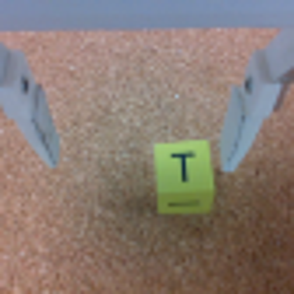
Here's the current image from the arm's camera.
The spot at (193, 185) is 0.034 meters above the table.
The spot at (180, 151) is 0.035 meters above the table.
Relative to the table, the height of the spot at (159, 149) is 0.034 meters.
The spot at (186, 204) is 0.016 meters above the table.
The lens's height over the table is 0.230 meters.
